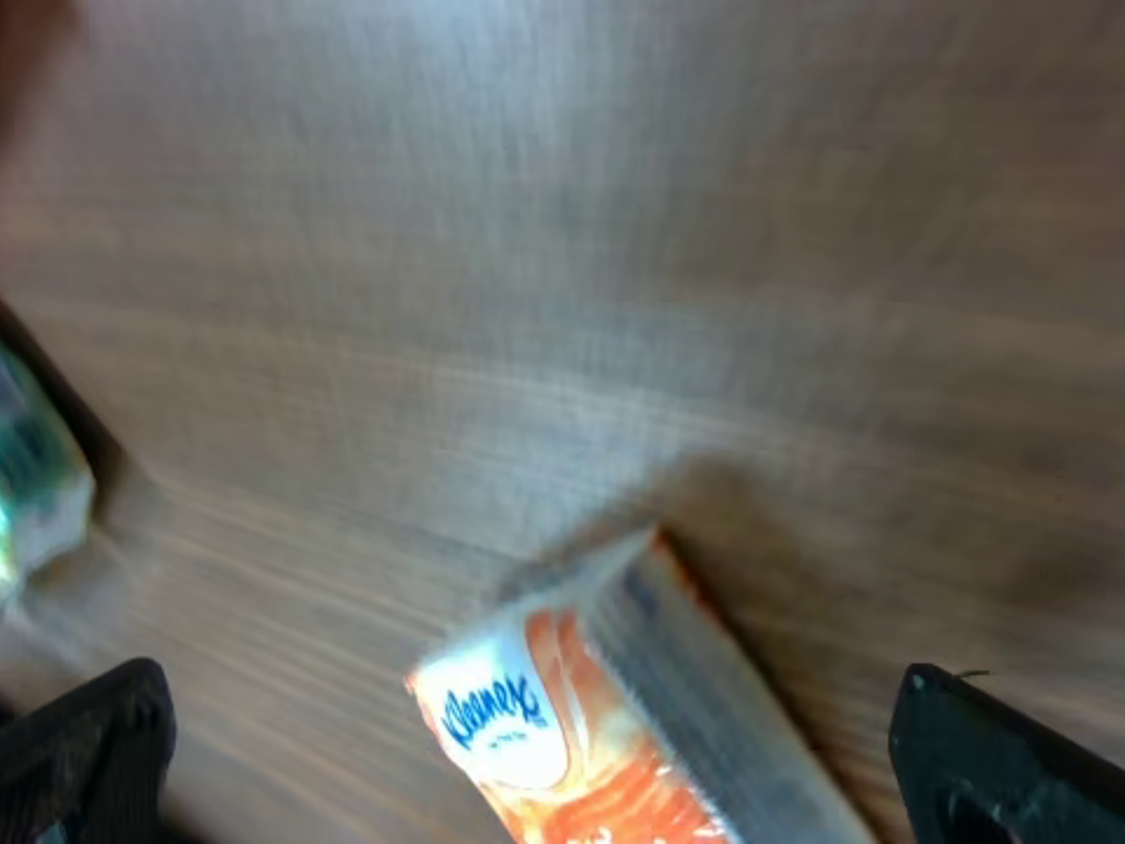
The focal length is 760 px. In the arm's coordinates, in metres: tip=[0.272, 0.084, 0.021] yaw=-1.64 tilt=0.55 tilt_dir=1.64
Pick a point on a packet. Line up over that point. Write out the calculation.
Packet: at (598, 706)
Going straight down, the gripper lands at: (597, 612)
Offset right in the image ≈ 0.004 m
Offset up in the image ≈ -0.013 m
Image right, in the arm's axes = (cos(yaw), sin(yaw)) = (cos(-1.64), sin(-1.64)) = (-0.069, -0.998)
Image up, in the arm's axes = (-sin(yaw), cos(yaw)) = (0.998, -0.069)
Move = offset right × image right + offset up × image up = 0.004 × (-0.069, -0.998) + (-0.013) × (0.998, -0.069) = (-0.013, -0.003) m
New position = tip + move = (0.272, 0.084) + (-0.013, -0.003) = (0.259, 0.081) m
Length of the move = √((-0.013)² + (-0.003)²) = 0.013 m
Lined up already (within 0.02 m)? 0.013 < 0.02, so yes
